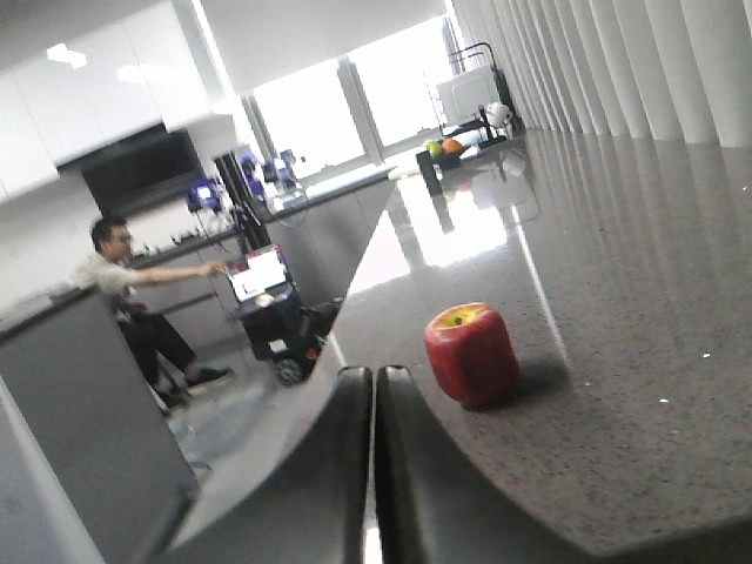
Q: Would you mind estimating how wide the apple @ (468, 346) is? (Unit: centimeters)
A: The apple @ (468, 346) measures 5.8 centimeters across.
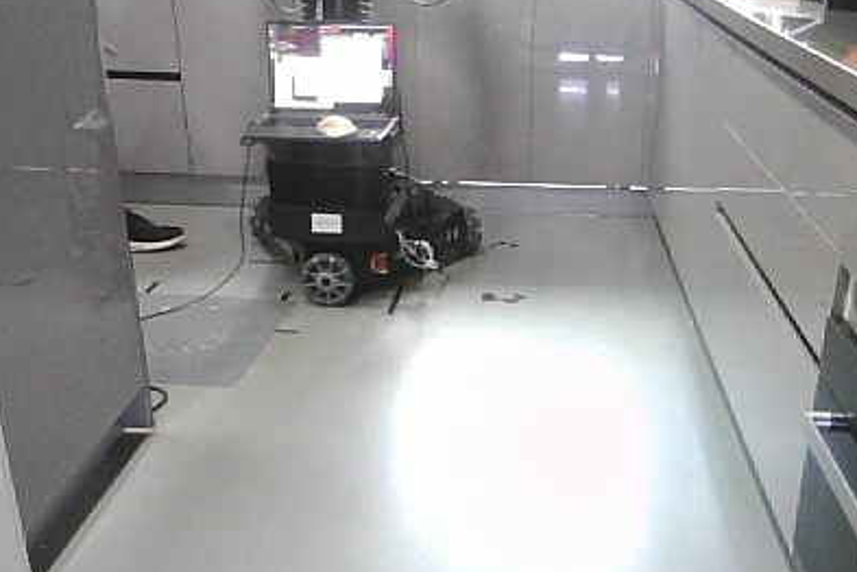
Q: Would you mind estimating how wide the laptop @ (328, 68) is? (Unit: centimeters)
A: The laptop @ (328, 68) measures 23.4 centimeters across.
